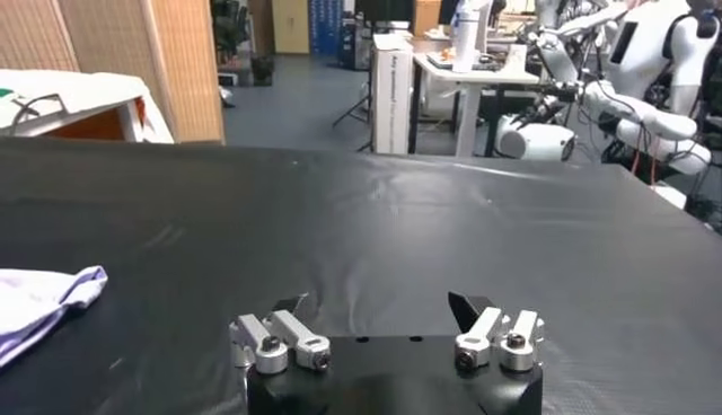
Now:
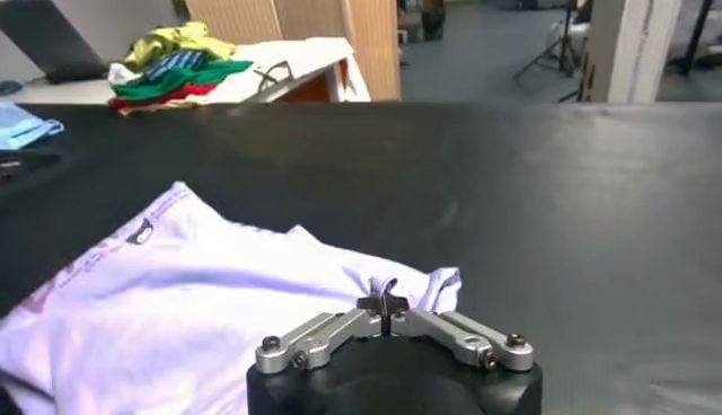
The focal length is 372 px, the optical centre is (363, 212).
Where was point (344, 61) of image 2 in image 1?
[140, 100]
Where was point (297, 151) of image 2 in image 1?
[32, 187]
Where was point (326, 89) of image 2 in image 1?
[120, 127]
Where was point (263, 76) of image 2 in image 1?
[22, 107]
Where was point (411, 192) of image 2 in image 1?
[135, 221]
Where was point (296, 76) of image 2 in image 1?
[71, 110]
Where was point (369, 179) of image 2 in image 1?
[100, 212]
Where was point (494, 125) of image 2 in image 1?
[232, 166]
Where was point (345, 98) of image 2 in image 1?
[144, 138]
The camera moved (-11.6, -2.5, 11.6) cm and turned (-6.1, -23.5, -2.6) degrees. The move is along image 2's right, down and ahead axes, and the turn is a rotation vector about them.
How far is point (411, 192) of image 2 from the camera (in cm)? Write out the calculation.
Match in image 1: (135, 221)
Lens distortion: small
With the camera's turn undone = (135, 221) rotated by (6.1, 23.5, 2.6) degrees = (311, 177)
Disparity in x = 311 − 411 = -100 px
Pixels from centre = 311 − 363 = -52 px
Depth = (focal length × move right − pixels from centre × move ahead) / disparity = (372 × (-11.6) − (-52) × 11.6) / (-100) = (-4315.2 − (-603.2)) / (-100) = -3712 / (-100) = 37.1 cm
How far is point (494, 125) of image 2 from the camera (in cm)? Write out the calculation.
Match in image 1: (232, 166)
Lens distortion: small
With the camera's turn undone = (232, 166) rotated by (6.1, 23.5, 2.6) degrees = (392, 126)
Disparity in x = 392 − 494 = -102 px
Pixels from centre = 392 − 363 = 29 px
Depth = (focal length × move right − pixels from centre × move ahead) / disparity = (372 × (-11.6) − 29 × 11.6) / (-102) = (-4315.2 − 336.4) / (-102) = -4651.6 / (-102) = 45.6 cm
